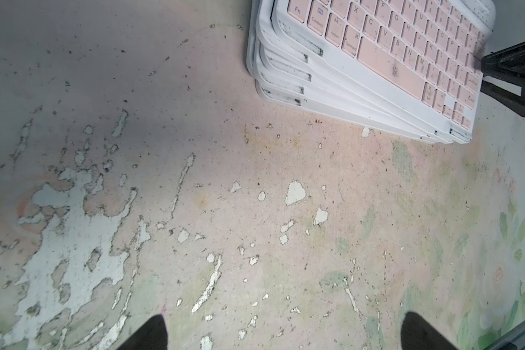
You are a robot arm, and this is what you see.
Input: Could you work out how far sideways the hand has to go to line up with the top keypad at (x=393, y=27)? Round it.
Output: Right by 0.09 m
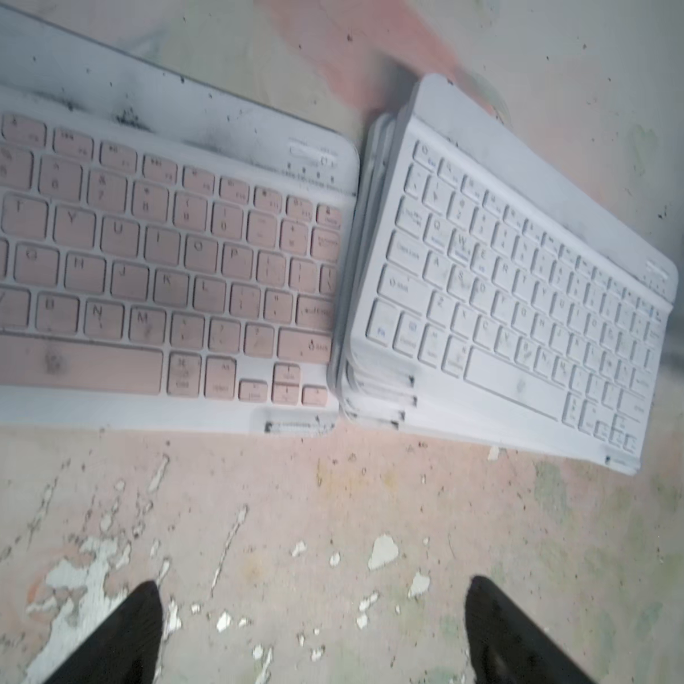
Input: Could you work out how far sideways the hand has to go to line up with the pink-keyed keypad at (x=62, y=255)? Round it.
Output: Left by 0.10 m
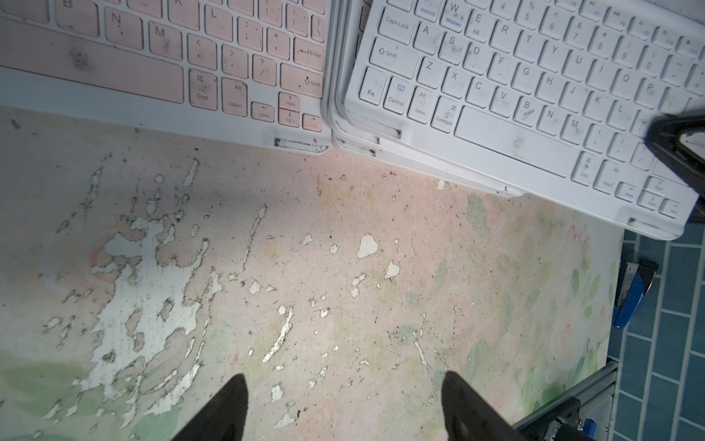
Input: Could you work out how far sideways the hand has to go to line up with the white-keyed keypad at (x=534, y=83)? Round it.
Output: Right by 0.13 m
